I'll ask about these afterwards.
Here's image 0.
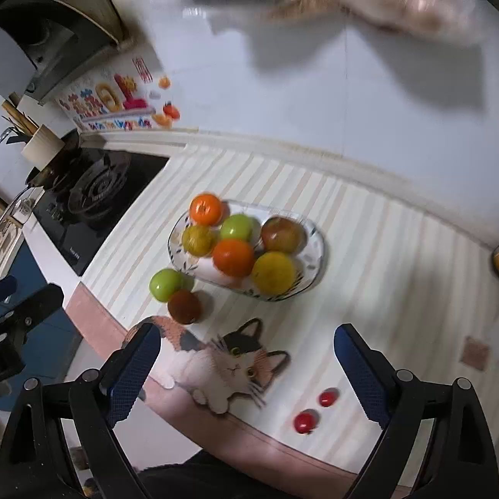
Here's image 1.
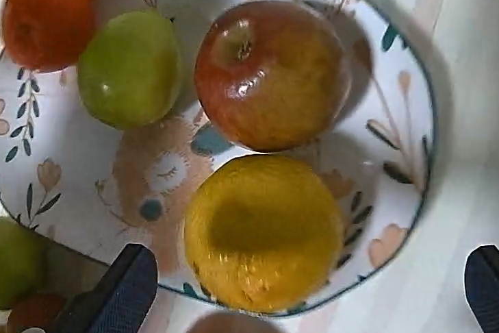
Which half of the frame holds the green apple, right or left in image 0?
Left

